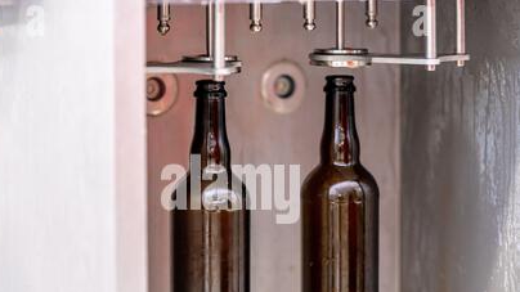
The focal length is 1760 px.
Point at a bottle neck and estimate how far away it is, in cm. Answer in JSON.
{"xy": [340, 130], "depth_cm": 187.6}
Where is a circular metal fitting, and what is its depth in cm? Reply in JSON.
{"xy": [340, 58], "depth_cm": 180.9}
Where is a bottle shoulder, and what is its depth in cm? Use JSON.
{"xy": [210, 193], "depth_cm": 181.0}
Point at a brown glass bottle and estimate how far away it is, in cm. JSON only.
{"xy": [210, 251], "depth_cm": 180.4}
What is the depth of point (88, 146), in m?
1.571
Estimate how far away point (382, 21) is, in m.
2.000
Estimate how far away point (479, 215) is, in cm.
188.2
